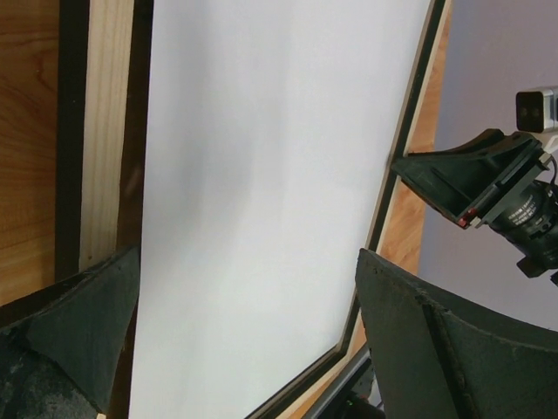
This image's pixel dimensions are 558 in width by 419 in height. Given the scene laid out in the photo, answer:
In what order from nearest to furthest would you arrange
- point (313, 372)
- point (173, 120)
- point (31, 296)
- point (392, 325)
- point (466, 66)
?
point (31, 296)
point (392, 325)
point (173, 120)
point (313, 372)
point (466, 66)

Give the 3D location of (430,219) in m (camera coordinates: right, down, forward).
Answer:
(0.265, 0.018, 0.685)

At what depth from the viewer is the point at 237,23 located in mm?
184

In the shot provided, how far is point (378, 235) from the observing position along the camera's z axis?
40.8cm

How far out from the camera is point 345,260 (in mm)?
382

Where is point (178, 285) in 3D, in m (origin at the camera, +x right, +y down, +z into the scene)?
(-0.056, 0.042, 0.204)

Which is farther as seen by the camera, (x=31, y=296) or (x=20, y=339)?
(x=31, y=296)

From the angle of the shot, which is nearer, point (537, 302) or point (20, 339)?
point (20, 339)

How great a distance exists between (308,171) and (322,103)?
4.8 cm

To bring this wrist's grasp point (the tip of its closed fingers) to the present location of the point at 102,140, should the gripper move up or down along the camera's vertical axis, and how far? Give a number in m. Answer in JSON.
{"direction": "up", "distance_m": 0.042}

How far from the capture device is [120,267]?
12.2 centimetres

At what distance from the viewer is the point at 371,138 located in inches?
13.49

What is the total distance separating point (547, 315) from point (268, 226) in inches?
23.29

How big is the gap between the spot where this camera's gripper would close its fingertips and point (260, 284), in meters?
0.13

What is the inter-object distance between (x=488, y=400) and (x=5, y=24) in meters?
0.19

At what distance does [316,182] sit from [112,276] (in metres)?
0.20

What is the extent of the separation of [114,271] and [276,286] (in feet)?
0.61

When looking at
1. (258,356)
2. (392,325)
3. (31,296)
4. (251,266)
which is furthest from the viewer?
(258,356)

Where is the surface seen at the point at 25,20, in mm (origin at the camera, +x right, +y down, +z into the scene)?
(-100, -75, 140)

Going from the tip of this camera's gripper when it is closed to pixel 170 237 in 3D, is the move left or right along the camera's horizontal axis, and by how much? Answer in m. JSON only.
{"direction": "left", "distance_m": 0.042}

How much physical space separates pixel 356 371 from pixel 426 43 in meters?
0.42

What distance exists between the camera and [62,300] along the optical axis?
87mm

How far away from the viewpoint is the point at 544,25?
1.771 feet

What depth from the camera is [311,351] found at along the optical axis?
0.39 metres

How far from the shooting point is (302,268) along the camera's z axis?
0.32 metres

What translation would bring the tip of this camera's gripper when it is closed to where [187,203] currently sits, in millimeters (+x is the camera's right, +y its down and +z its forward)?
(-34, -22, 42)

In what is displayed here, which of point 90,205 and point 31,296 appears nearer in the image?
point 31,296
